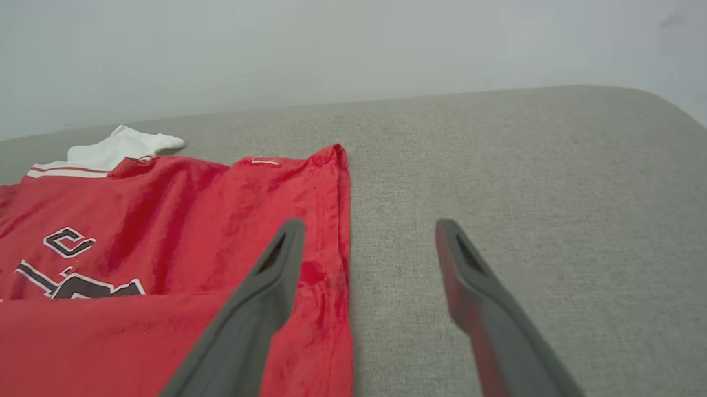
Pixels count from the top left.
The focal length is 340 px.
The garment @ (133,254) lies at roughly 27 centimeters from the camera.
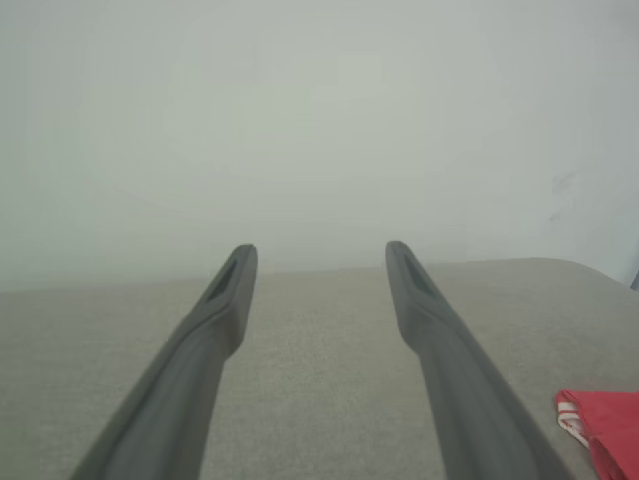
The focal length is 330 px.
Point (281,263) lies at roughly 64 centimeters from the camera.
